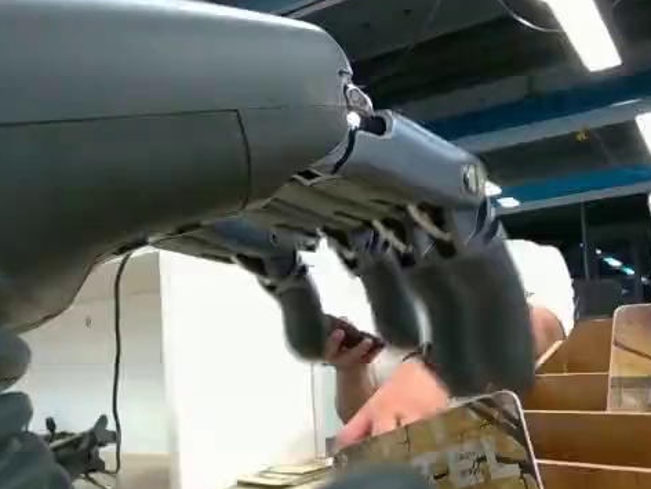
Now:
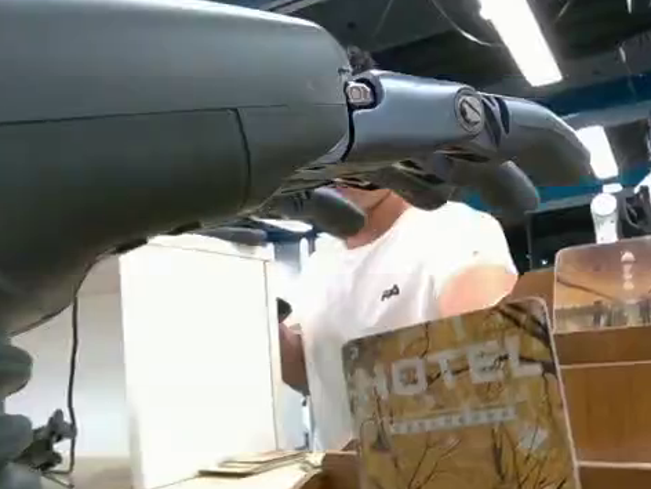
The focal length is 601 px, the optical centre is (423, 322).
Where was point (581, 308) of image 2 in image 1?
[640, 379]
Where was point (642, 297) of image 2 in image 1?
out of view
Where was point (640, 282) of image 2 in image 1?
out of view
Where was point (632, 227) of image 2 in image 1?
out of view
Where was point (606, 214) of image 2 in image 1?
out of view
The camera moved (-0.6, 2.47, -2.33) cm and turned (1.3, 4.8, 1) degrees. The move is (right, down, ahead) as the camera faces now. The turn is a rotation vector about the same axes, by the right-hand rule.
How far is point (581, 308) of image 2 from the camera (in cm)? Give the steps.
Same point in image 1: (640, 379)
Lens distortion: small
With the camera's turn undone = (640, 379) rotated by (-1.3, -4.8, -1) degrees = (586, 388)
Disparity in y = 388 − 308 = 80 px
Pixels from centre = 388 − 322 = 66 px
Depth = (focal length × move down − pixels from centre × move ahead) ÷ disparity = (601 × 2.47 − 66 × (-2.33)) ÷ 80 = (1484.47 − (-153.78)) ÷ 80 = 1638.25 ÷ 80 = 20.5 cm
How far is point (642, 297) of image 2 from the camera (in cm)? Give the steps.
Same point in image 1: out of view, so can't triangulate
Depth ≈ 18.8 cm
